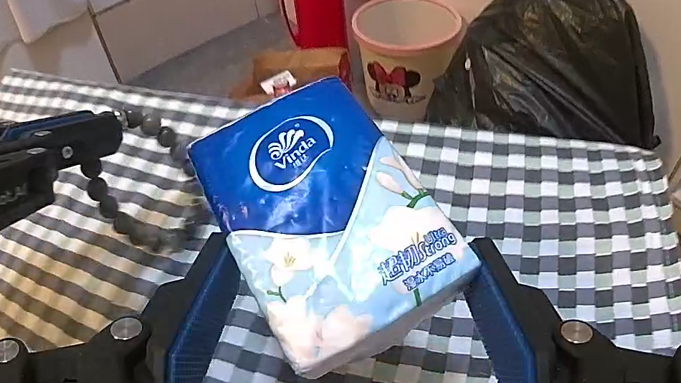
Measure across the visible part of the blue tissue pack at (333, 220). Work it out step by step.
Physical span ≈ 5.1 cm
Opposite edges: (240, 271), (416, 177)
Span in the image = √((416 − 240)² + (271 − 177)²) = 200 px
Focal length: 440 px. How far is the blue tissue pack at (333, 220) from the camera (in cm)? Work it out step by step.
Depth = focal length × physical span / span in the image = 440 × 5.1 / 200 = 11.2 cm
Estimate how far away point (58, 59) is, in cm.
104.5
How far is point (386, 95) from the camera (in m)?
0.960
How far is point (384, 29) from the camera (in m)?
0.991
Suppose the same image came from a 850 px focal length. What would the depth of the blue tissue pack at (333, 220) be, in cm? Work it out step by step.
Depth = focal length × physical span / span in the image = 850 × 5.1 / 200 = 21.7 cm
